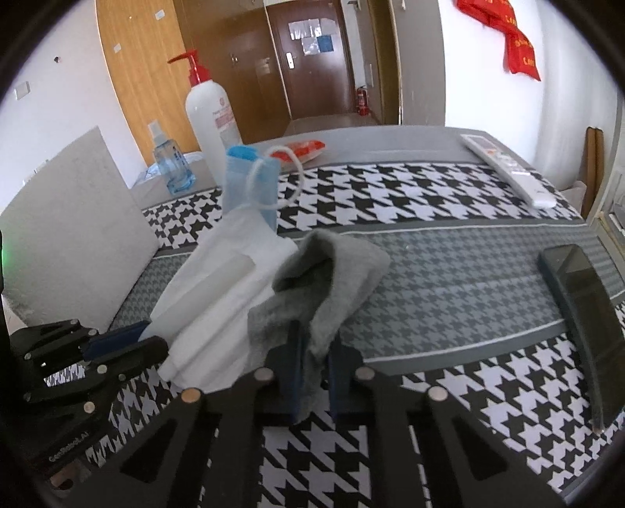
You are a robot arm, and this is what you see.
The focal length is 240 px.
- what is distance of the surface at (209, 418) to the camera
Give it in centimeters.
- Approximately 6 cm.
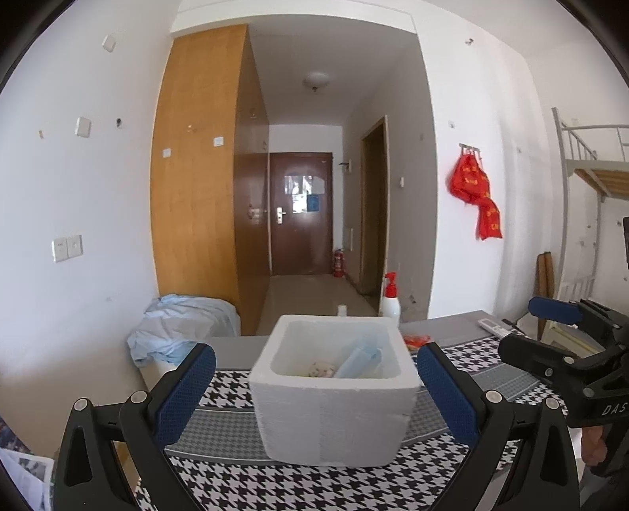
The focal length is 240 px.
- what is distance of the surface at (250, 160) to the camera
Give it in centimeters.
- Approximately 198 cm.
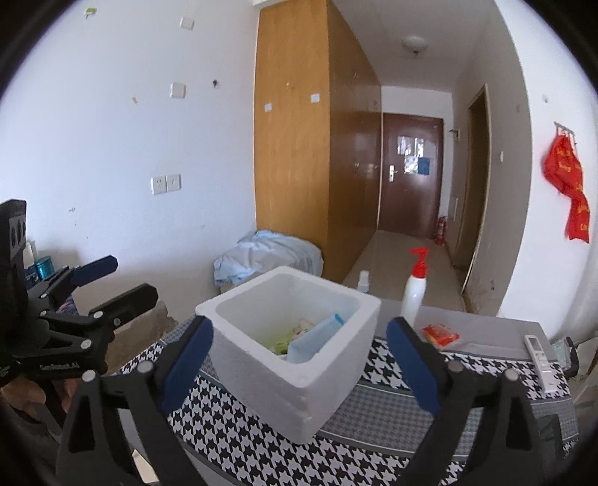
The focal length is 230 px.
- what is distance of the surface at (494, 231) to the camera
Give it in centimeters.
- Approximately 127 cm.
